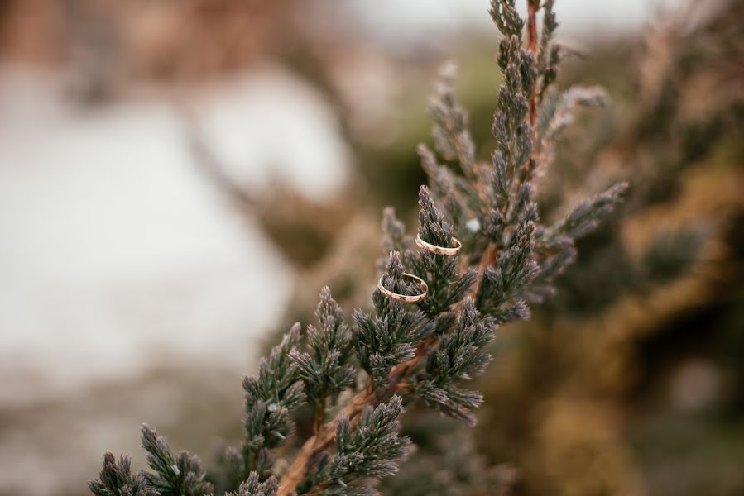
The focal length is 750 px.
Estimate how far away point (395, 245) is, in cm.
37.1
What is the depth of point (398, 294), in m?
0.31
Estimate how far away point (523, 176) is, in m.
0.35
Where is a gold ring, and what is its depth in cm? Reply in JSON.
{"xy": [405, 296], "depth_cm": 31.3}
